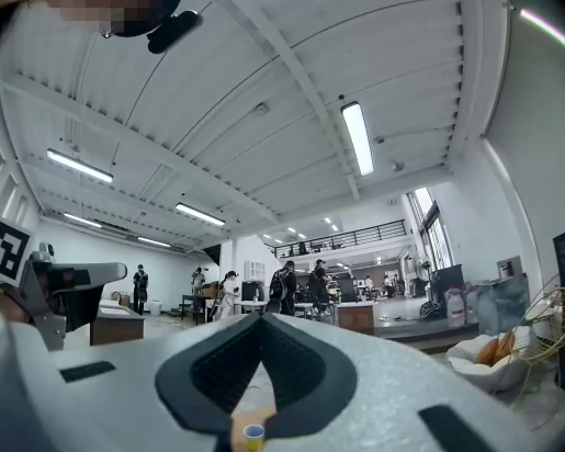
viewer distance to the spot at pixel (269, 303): 273.7 cm
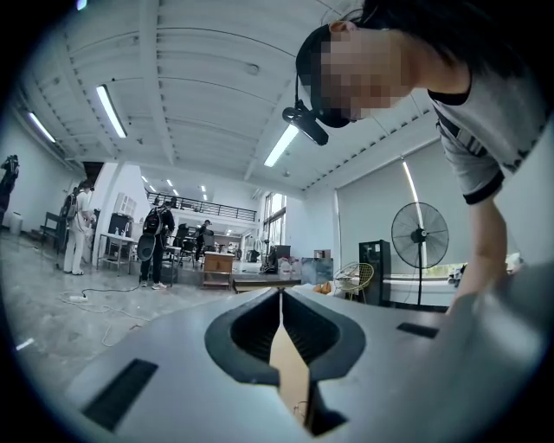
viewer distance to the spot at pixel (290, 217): 481.4 cm
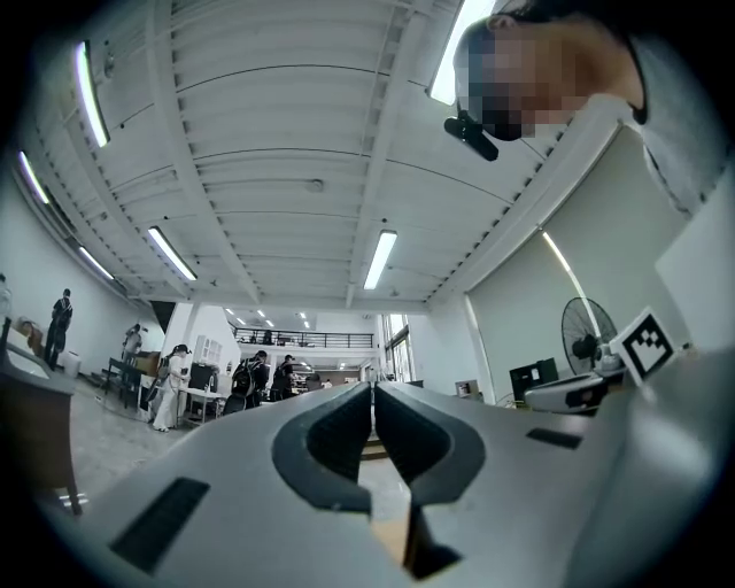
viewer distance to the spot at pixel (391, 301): 391.2 cm
